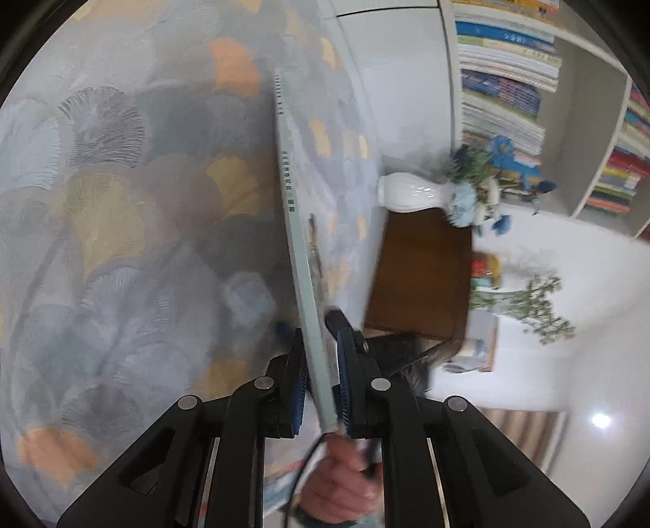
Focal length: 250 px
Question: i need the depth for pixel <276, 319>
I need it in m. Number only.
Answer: 0.223

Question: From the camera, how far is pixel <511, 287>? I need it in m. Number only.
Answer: 0.791

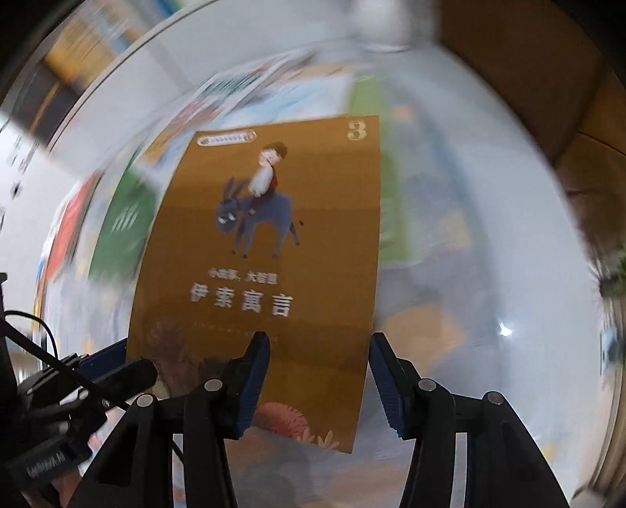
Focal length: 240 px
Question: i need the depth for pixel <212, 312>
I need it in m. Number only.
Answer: 0.136

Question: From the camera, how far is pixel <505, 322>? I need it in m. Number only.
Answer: 0.120

